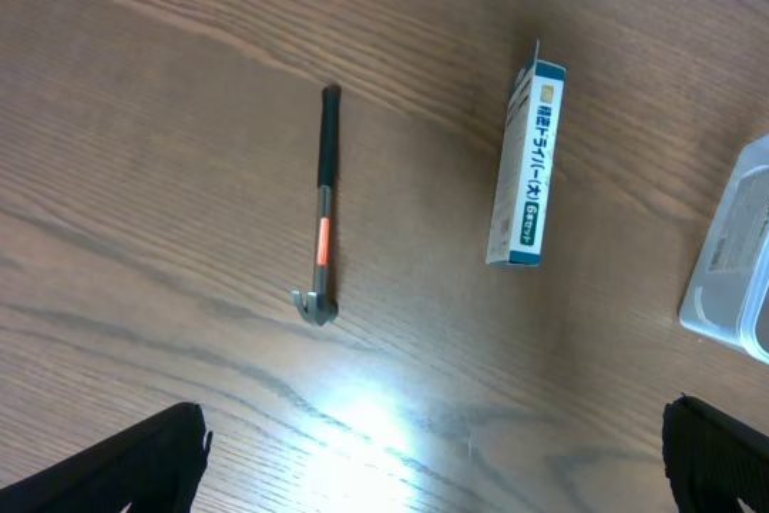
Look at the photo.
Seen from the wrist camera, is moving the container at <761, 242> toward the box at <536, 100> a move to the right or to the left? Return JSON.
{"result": "left"}
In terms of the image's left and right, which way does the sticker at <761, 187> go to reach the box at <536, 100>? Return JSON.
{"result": "left"}
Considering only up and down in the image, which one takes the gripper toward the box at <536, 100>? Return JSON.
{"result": "up"}
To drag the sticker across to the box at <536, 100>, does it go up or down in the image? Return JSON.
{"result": "up"}
